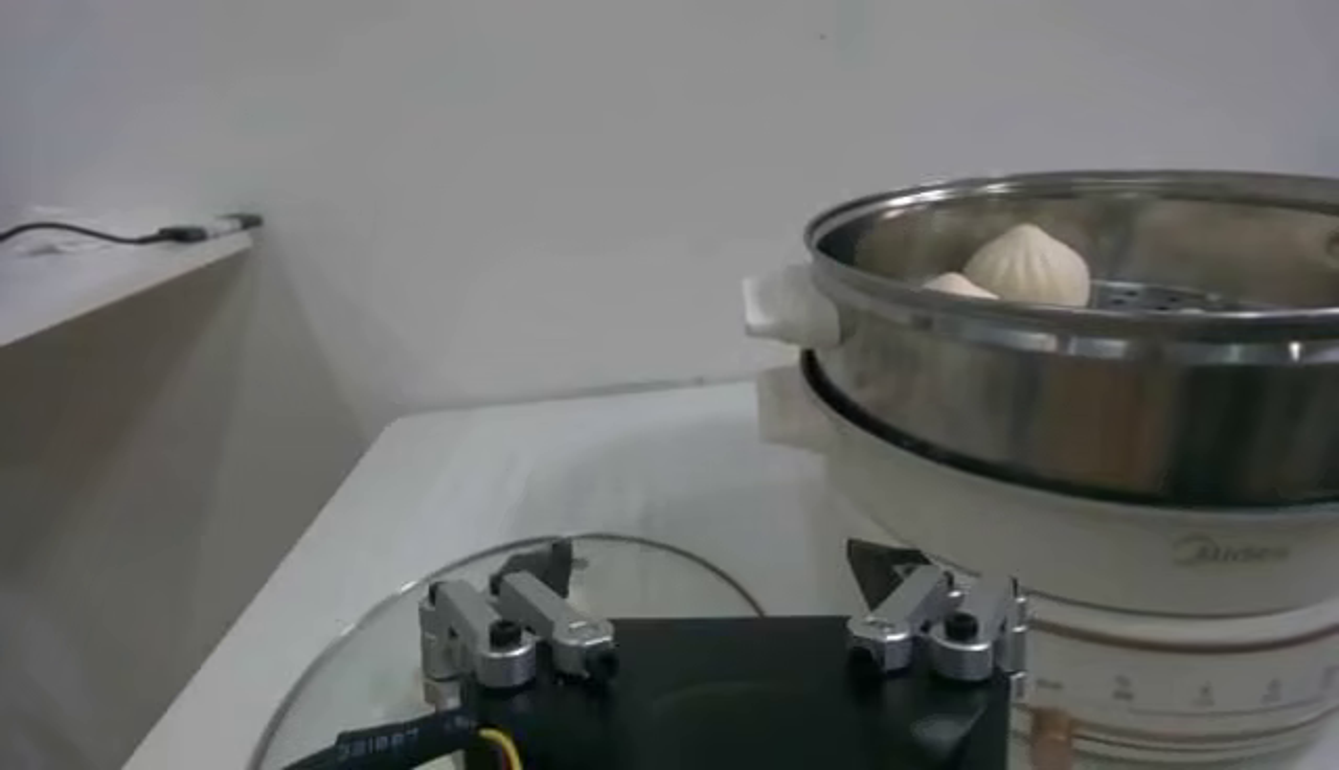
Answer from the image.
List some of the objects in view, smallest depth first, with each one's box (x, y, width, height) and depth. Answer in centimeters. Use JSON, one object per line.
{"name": "stainless steel steamer basket", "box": [805, 172, 534, 336], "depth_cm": 22.2}
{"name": "white electric steamer pot", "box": [745, 174, 594, 594], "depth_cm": 24.2}
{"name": "white steamed bun", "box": [923, 272, 75, 27], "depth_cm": 34.3}
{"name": "white steamed bun", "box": [964, 224, 126, 84], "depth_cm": 41.1}
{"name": "black cable", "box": [0, 213, 262, 32], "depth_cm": 60.2}

